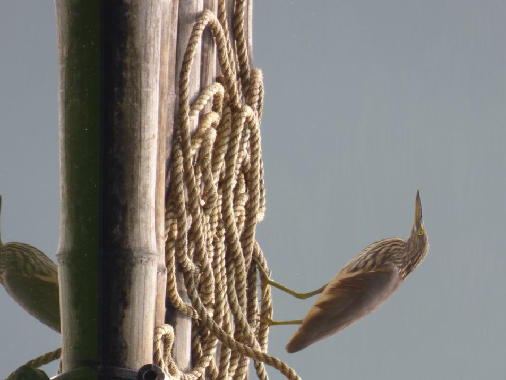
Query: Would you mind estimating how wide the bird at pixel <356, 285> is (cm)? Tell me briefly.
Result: A gripper closing on the bird at pixel <356, 285> needs an opening of about 9.4 cm.
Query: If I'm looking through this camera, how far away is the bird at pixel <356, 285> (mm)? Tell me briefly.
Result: The bird at pixel <356, 285> is at a depth of 2266 mm.
